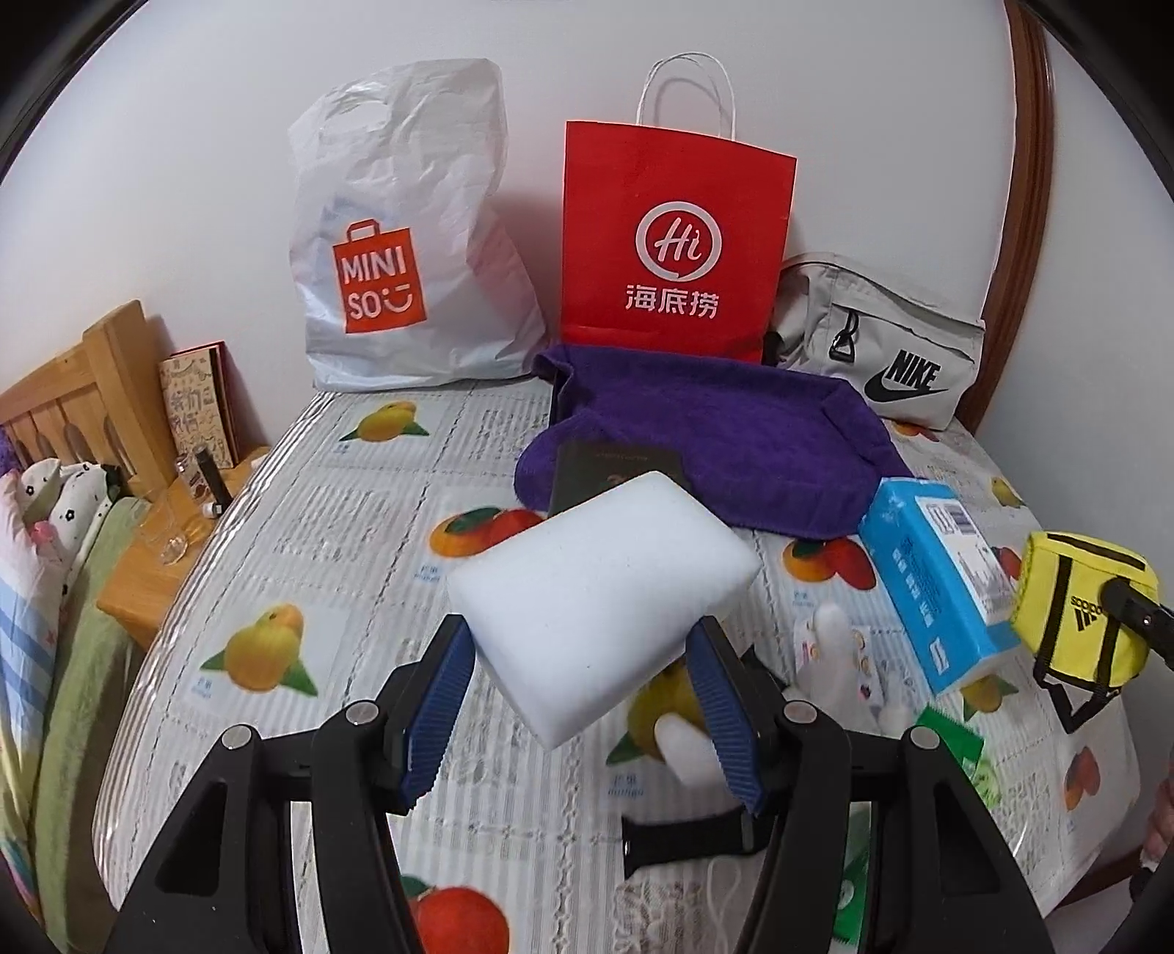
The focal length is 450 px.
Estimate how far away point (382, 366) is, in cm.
40.0
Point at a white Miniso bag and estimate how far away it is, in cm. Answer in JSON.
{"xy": [413, 282], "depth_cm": 33.0}
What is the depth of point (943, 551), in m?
0.230
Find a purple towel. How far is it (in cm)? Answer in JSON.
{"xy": [784, 452], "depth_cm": 38.6}
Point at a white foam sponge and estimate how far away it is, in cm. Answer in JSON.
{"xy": [585, 604], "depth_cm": 11.3}
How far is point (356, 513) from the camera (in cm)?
30.6
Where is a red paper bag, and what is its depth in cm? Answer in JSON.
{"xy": [674, 223], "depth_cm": 36.5}
